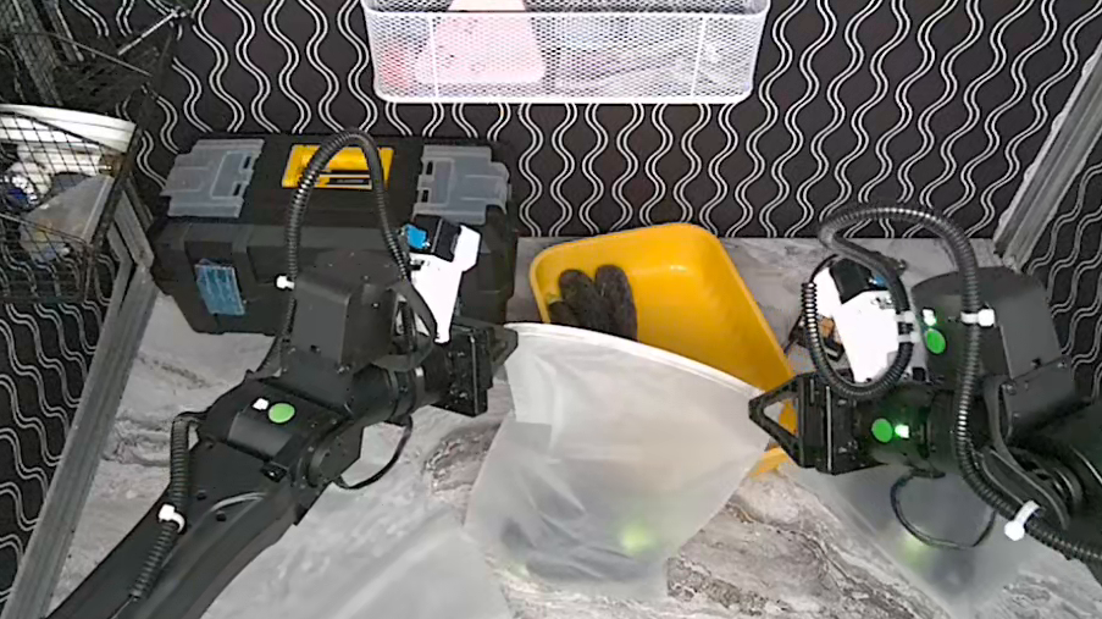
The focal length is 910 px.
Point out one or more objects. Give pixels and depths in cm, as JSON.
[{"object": "white wire basket", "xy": [457, 22], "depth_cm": 91.7}, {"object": "black wire basket", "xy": [20, 161], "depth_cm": 88.2}, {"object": "pink triangular card", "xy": [485, 37], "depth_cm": 88.0}]
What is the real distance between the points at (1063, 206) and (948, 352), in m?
0.800
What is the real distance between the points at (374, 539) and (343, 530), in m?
0.034
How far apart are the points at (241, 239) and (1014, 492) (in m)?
0.795
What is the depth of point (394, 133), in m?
1.136
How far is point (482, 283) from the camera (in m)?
1.019
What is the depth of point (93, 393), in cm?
114.3
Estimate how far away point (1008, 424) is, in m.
0.501
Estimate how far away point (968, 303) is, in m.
0.502
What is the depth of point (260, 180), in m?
1.047
